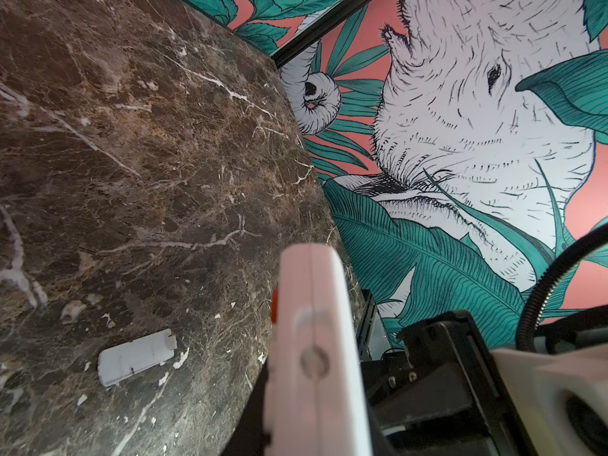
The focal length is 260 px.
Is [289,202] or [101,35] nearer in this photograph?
[101,35]

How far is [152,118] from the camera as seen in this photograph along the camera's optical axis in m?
0.30

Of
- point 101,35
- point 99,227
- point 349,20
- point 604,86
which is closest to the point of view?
point 99,227

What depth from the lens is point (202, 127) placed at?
0.38m

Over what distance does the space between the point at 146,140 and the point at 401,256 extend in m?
0.69

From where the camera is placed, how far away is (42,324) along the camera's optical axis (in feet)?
0.59

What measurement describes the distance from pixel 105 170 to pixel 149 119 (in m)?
0.09

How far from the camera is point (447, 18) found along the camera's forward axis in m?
0.59

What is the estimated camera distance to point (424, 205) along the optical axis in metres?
0.71

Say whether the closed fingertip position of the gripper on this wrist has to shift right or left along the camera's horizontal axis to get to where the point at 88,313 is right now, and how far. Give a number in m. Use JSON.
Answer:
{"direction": "left", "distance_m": 0.169}

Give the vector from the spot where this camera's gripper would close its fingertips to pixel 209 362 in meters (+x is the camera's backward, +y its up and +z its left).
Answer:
(-0.186, -0.087, 0.101)

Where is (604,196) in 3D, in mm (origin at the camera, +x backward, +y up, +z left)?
(-560, 66, -665)

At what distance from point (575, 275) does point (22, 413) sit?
3.108ft

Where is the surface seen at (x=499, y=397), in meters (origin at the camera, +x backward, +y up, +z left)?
(-0.137, -0.083, -0.103)

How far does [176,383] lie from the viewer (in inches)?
9.67

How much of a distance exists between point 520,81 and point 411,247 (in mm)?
443

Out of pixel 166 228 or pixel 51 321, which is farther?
pixel 166 228

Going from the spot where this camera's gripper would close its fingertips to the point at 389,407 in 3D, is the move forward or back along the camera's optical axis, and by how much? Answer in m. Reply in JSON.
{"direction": "back", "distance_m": 0.027}

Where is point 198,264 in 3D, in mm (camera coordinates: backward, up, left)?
(-304, -40, 124)

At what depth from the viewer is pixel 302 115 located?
0.78 metres

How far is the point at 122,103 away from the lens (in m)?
0.28

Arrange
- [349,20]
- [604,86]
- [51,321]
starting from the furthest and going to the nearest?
1. [349,20]
2. [604,86]
3. [51,321]

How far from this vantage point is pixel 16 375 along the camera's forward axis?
0.16 meters

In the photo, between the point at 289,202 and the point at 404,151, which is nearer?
the point at 289,202

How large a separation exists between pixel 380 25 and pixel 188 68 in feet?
1.75

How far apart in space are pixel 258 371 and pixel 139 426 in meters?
0.15

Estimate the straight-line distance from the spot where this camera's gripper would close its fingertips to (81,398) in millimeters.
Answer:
195
